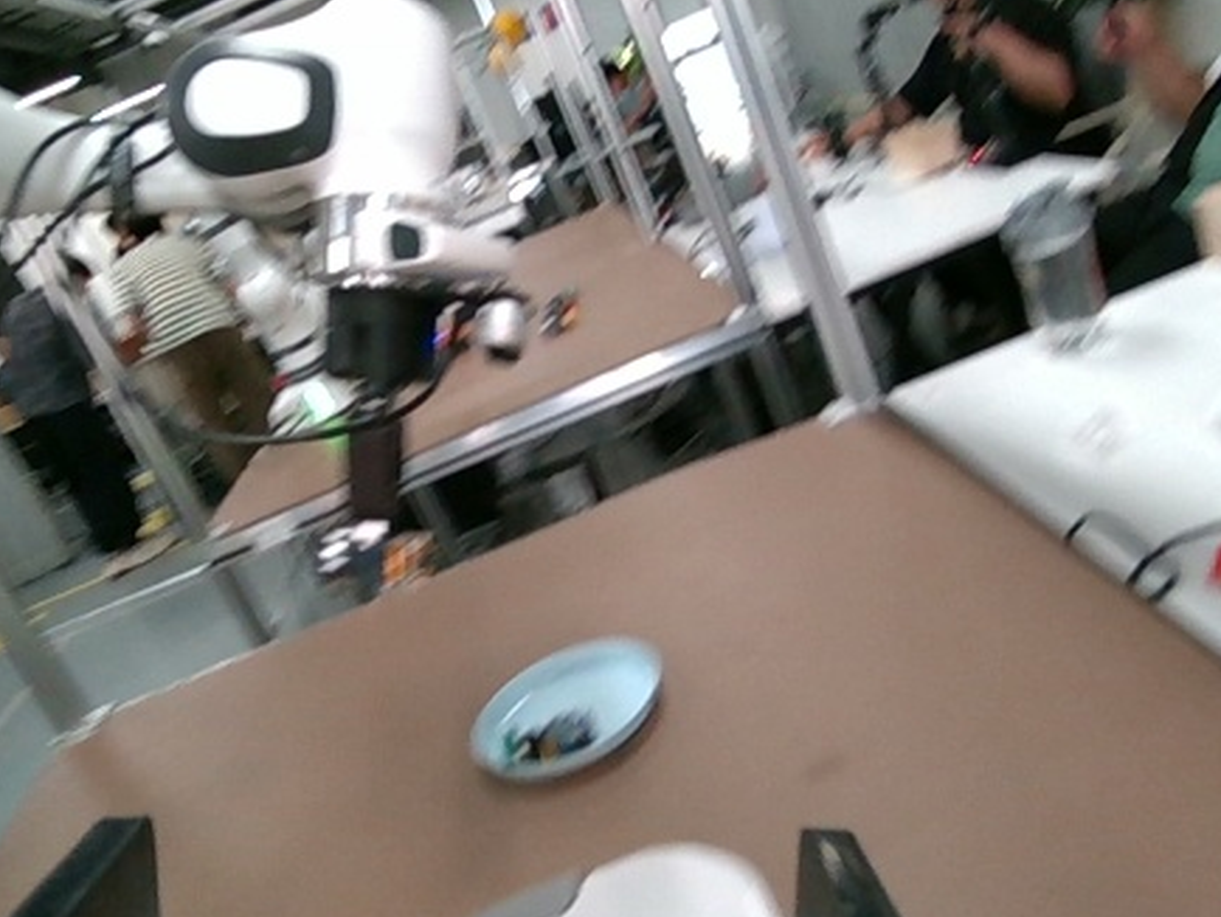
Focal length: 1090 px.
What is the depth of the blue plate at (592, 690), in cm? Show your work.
True span ≈ 19.4 cm
Edges: (474, 758), (660, 665)
Span in the image = sqrt((660 - 474)^2 + (758 - 665)^2) = 208 px
Distance = focal length * true span / span in the image = 1090 * 19.4 / 208 = 101.7 cm
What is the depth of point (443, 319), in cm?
62.8
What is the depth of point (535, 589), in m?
1.315
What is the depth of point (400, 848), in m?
0.946
